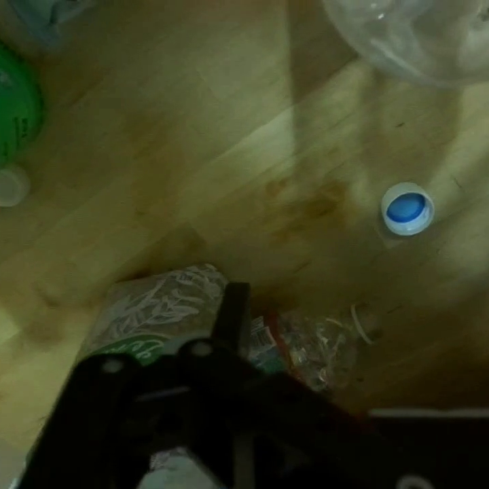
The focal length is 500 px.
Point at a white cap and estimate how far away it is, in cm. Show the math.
Position in the image: (406, 202)
Endpoints: (394, 185), (418, 232)
Size in pixels = √((418 − 394)² + (232 − 185)²) = 53 px
True size ≈ 3.4 cm
Depth = focal length × true size ÷ size in pixels = 500 × 3.4 ÷ 53 = 32.1 cm
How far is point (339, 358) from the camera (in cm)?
31.8
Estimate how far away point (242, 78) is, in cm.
27.0
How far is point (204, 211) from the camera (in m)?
0.31
